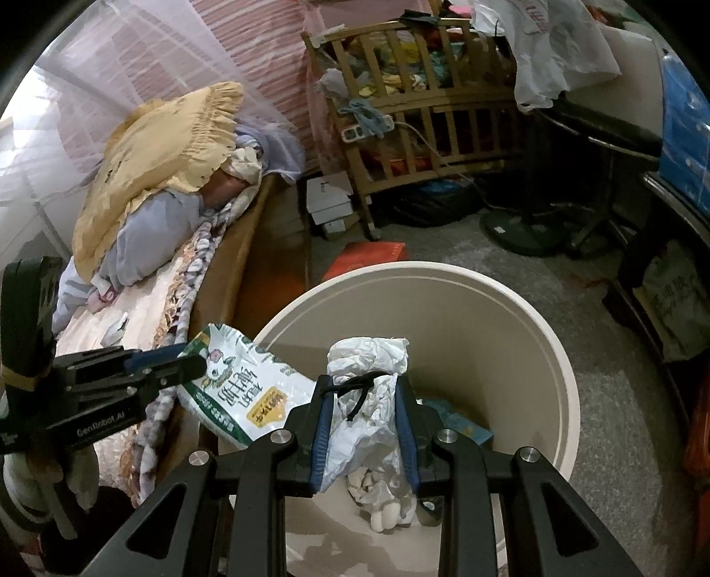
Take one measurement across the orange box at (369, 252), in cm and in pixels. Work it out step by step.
Actual size ≈ 23.9 cm
Opposite edges: (332, 262), (404, 244)
Apparent size = √((404 - 332)² + (262 - 244)²) = 74 px
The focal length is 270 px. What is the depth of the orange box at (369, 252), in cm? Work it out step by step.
Distance from the camera = focal length × actual size / apparent size = 270 × 23.9 / 74 = 87.2 cm
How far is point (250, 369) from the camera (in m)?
0.172
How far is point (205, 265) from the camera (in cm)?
38.5
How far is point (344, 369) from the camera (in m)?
0.120
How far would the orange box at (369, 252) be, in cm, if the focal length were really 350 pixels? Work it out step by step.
Distance from the camera = focal length × actual size / apparent size = 350 × 23.9 / 74 = 113.0 cm
